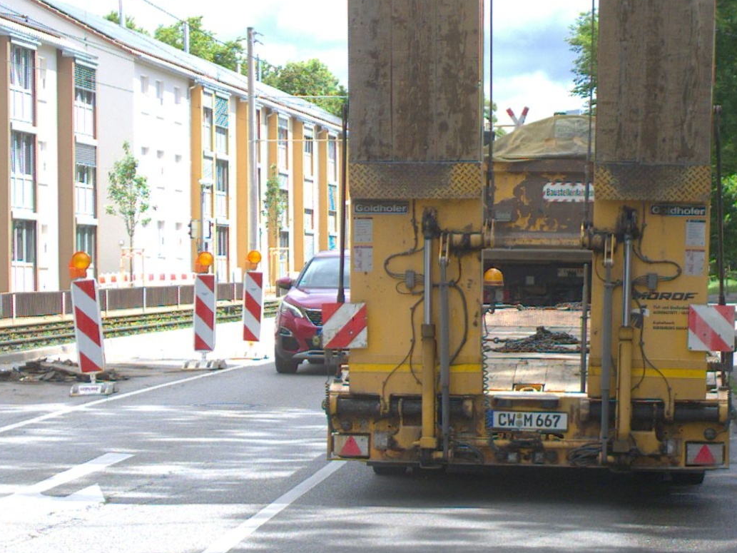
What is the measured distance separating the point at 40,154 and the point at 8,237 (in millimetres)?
3490

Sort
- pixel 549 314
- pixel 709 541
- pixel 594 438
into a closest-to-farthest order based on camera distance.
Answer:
pixel 709 541 → pixel 594 438 → pixel 549 314

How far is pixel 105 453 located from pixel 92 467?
4.21 feet

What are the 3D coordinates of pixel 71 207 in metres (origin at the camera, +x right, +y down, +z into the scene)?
(-9.54, -2.18, 78.33)

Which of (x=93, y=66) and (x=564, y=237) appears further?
(x=93, y=66)

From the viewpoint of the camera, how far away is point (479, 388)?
14960 millimetres

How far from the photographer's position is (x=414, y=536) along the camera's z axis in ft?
45.2

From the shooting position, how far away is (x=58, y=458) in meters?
18.6

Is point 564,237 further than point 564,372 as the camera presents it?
Yes

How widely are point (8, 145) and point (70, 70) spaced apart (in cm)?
711

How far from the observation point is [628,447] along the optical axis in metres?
14.8

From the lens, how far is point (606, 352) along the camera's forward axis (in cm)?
1835

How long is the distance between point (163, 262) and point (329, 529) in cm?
6325

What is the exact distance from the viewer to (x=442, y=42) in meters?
14.8

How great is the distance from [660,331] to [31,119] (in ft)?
194

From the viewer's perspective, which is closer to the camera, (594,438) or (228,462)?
(594,438)

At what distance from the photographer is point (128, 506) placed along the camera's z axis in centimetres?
1531

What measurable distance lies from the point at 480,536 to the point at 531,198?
12409mm

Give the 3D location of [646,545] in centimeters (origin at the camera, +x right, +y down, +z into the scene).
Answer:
(155, 149, 1363)

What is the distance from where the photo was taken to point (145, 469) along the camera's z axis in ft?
58.7

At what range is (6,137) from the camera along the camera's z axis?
235 feet

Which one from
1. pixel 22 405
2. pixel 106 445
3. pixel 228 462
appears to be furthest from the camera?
pixel 22 405

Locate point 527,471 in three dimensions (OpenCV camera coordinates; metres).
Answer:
(0.98, 1.19, 15.06)
